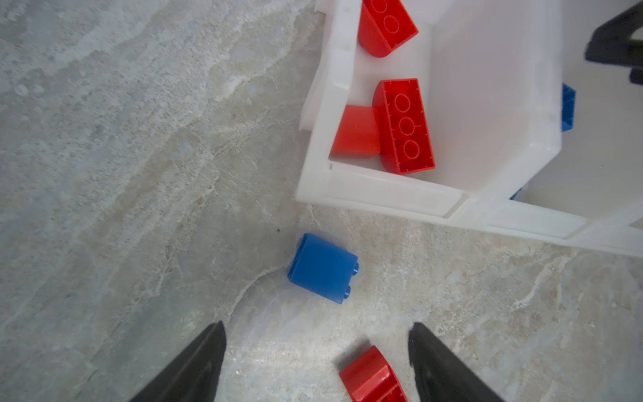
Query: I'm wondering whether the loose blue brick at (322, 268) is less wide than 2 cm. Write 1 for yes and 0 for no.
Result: 0
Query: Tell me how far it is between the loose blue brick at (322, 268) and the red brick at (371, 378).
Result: about 7.3 cm
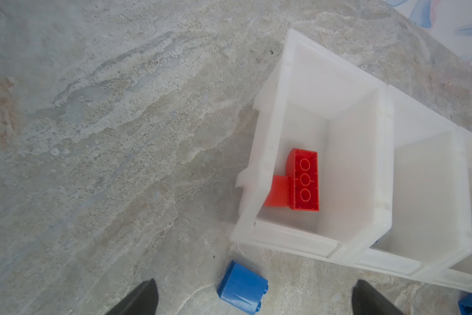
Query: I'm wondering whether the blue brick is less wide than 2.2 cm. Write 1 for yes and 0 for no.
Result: 0
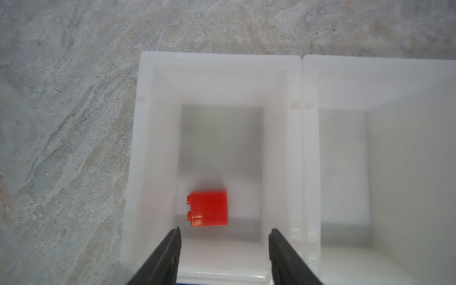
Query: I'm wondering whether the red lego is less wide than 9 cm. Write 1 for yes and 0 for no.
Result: 1
